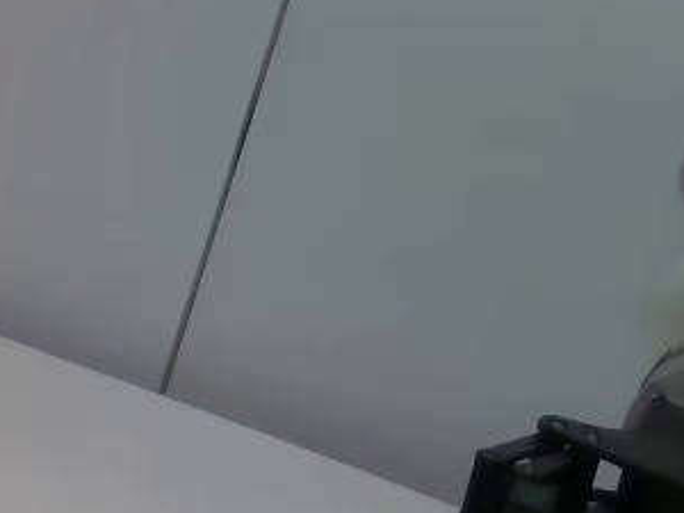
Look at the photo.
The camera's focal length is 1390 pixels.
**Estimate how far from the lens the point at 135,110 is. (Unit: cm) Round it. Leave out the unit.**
94

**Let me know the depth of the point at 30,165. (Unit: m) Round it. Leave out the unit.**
0.96

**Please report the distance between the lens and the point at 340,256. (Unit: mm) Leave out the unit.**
918

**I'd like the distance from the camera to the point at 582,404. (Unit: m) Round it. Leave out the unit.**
0.89

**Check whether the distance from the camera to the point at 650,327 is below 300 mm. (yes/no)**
no

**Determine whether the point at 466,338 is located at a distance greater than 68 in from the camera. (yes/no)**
no

